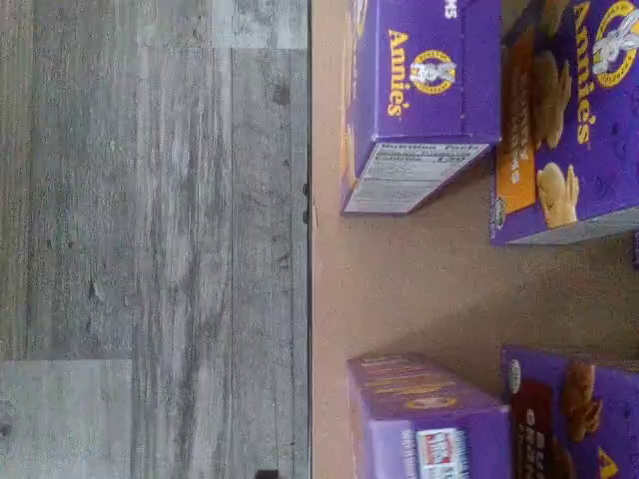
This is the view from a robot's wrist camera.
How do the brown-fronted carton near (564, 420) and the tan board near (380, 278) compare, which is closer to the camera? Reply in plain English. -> The nearer one is the brown-fronted carton.
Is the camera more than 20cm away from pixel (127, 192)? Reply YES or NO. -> YES
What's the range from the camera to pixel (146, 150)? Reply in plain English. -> 48cm, roughly.
